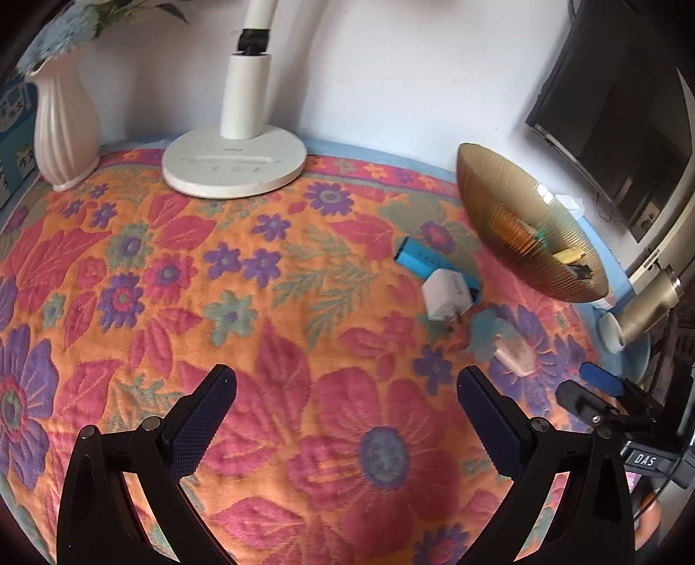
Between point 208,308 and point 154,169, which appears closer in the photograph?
point 208,308

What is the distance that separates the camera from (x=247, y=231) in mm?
191

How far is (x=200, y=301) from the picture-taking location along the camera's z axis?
0.147 m

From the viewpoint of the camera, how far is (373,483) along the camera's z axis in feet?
0.371

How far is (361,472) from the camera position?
11.5 cm

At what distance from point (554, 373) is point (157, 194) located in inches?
16.25

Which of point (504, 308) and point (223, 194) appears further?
point (504, 308)

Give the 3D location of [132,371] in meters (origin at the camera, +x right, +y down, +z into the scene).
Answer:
(-0.118, 0.045, 0.109)

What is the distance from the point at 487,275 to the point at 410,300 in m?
0.110

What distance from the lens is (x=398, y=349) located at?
0.168m

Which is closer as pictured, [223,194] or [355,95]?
[223,194]

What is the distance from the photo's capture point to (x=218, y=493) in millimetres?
89

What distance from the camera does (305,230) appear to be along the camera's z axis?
0.207 meters

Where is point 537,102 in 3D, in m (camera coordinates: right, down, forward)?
(0.265, -0.258, 0.225)

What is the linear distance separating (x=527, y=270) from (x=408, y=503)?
21.9 centimetres

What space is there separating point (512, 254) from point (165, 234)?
299mm

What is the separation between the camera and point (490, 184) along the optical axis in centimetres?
35.0

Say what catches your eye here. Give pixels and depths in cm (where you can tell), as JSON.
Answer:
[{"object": "dark monitor", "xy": [617, 131]}, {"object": "adapter", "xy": [448, 298], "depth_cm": 17.0}, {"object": "blue lighter", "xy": [424, 257], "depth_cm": 21.2}, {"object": "bowl", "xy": [513, 244], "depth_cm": 20.4}]
